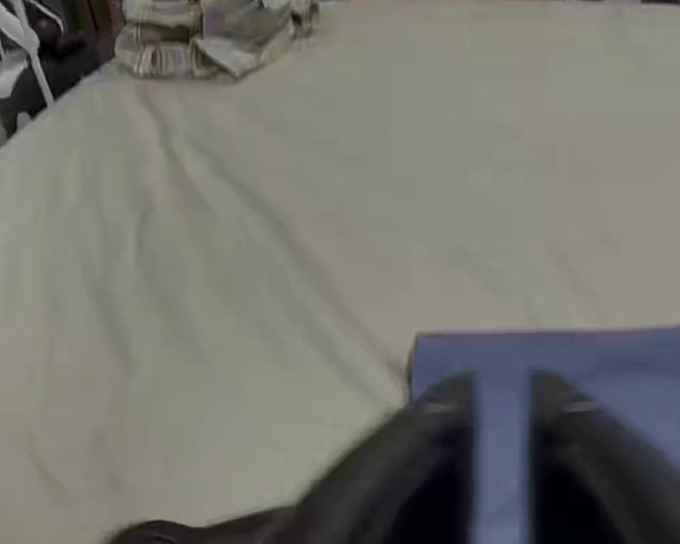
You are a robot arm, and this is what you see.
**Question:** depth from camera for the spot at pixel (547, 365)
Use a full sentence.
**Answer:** The camera's distance to the spot at pixel (547, 365) comes out to 0.242 m.

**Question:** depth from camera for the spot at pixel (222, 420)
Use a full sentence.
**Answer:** The camera's distance to the spot at pixel (222, 420) comes out to 0.273 m.

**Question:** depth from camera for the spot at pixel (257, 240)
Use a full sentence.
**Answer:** The camera's distance to the spot at pixel (257, 240) comes out to 0.375 m.

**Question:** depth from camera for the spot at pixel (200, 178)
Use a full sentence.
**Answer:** The camera's distance to the spot at pixel (200, 178) comes out to 0.456 m.

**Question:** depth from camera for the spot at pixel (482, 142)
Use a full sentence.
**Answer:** The camera's distance to the spot at pixel (482, 142) comes out to 0.406 m.

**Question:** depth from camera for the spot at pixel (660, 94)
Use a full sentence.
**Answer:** The camera's distance to the spot at pixel (660, 94) comes out to 0.408 m.

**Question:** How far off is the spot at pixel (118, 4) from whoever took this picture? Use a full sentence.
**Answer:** From the viewpoint of this photo, the spot at pixel (118, 4) is 3.757 m away.

